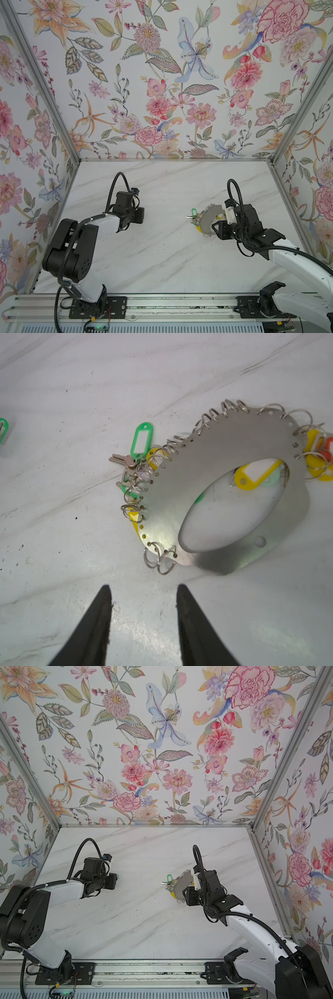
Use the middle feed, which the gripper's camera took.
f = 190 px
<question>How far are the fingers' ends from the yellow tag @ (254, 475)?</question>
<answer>approx 5.8 in</answer>
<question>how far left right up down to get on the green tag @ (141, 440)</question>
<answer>Slide 0.1 in right and 1.4 in up.</answer>
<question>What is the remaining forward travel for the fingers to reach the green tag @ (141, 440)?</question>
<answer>6.6 in ahead.</answer>
